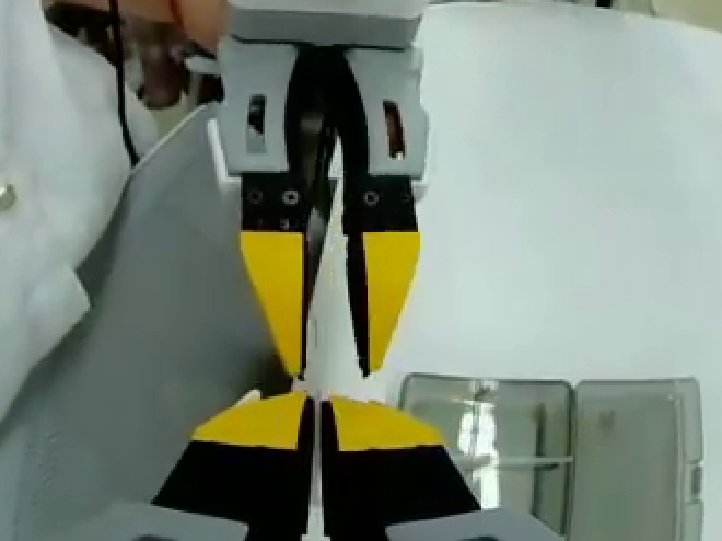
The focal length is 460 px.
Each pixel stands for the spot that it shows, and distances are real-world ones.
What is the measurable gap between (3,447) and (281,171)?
202mm

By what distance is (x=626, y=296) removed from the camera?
0.358 metres

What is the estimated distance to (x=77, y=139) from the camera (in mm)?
187

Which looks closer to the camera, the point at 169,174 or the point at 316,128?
the point at 316,128

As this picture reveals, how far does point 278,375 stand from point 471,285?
0.564ft

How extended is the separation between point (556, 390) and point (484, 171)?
0.773 ft

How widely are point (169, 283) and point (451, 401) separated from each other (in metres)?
0.214

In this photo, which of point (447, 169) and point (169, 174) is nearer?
point (169, 174)

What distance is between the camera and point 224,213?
1.051ft

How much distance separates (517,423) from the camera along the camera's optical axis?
12.38 inches

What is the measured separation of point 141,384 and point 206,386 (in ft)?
0.174

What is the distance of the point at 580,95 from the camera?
1.625 feet

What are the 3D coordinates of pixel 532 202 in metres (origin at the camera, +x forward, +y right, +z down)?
(0.416, 0.164, -0.059)

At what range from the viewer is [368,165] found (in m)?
0.159

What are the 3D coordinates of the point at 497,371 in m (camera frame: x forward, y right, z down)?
(0.337, 0.104, 0.079)

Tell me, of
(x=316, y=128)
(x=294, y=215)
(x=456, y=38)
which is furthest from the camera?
(x=456, y=38)

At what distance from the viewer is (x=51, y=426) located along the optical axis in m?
0.205

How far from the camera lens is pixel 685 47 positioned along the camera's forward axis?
55.3cm

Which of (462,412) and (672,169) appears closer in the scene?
(462,412)

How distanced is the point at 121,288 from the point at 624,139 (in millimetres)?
514

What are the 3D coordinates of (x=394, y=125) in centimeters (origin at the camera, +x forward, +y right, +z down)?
(17.0, 1.3, -5.5)

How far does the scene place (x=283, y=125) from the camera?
158 millimetres

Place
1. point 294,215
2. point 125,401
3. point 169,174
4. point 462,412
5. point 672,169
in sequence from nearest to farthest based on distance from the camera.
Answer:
point 294,215, point 125,401, point 169,174, point 462,412, point 672,169
